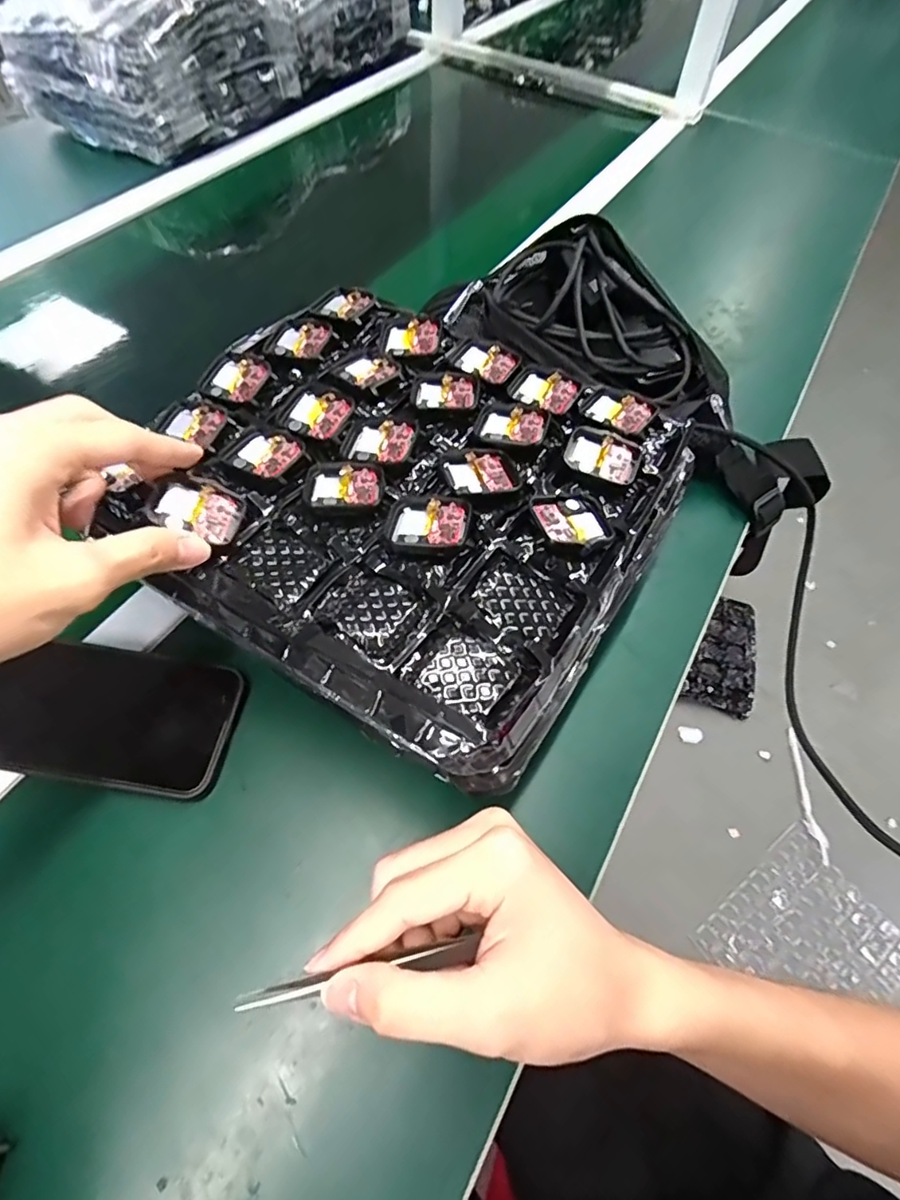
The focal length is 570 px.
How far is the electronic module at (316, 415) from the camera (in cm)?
34.3
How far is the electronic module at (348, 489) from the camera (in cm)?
31.2
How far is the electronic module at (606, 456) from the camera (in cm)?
33.4
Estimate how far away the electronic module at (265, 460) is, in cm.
32.6
